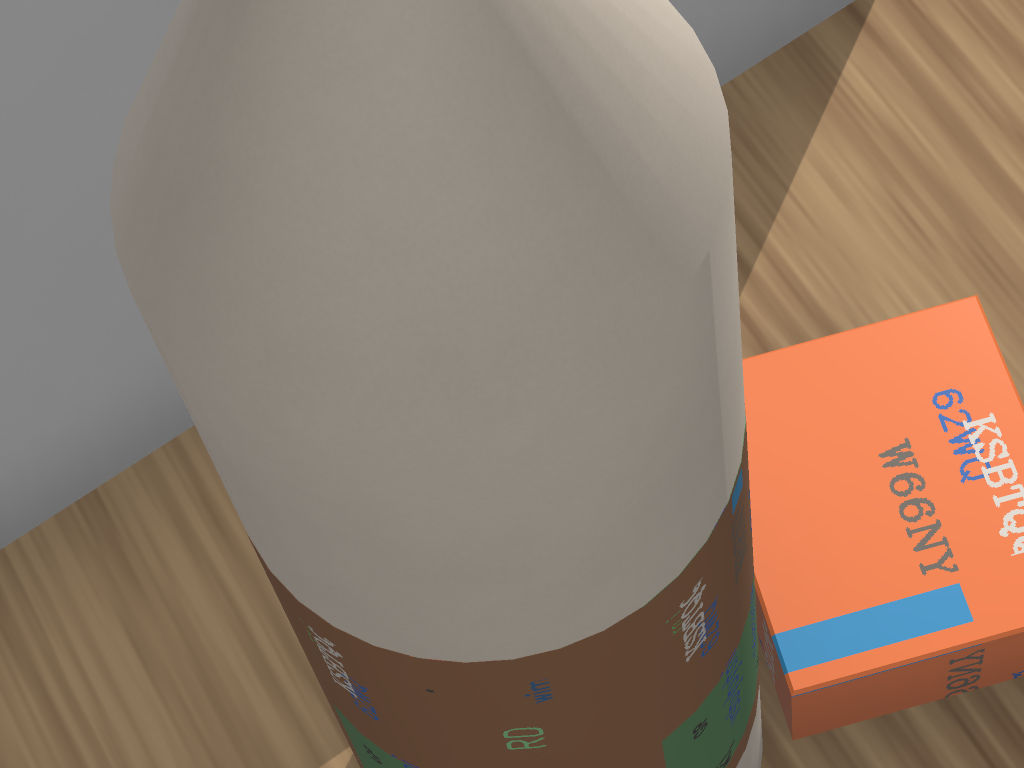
(1) Could you estimate how far the box at (886,516) is from the camera?
A) 519 millimeters
B) 56 millimeters
C) 247 millimeters
D) 118 millimeters
Solution: A) 519 millimeters
(2) Compute the depth of the point at (810,46) in camera coordinates.
A) 426 millimeters
B) 1307 millimeters
C) 619 millimeters
D) 899 millimeters
Solution: C) 619 millimeters
(3) Looking at this photo, is the point at (951,460) or the point at (300,601) farther from where the picture was taken?
A) the point at (951,460)
B) the point at (300,601)
Solution: A) the point at (951,460)
(4) Is the point at (355,266) nearer the camera than the point at (51,509) is?
A) Yes
B) No
Solution: A) Yes
